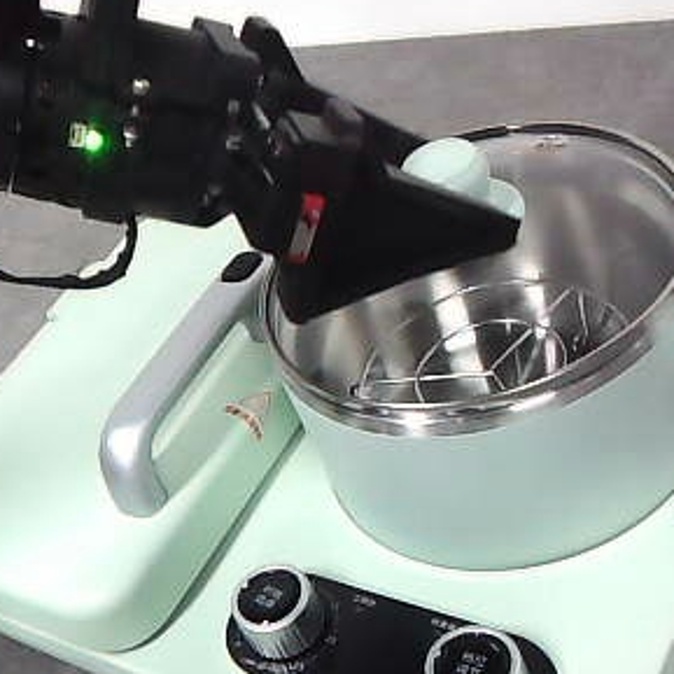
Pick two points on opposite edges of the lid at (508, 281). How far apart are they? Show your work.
Real size: about 14.9 cm
Edge pixels: (334, 416), (666, 159)
Size in pixels = sqrt((666 - 334)^2 + (416 - 159)^2) = 420 px
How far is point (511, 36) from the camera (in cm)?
75.7
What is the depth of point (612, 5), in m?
0.717
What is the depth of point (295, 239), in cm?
33.7
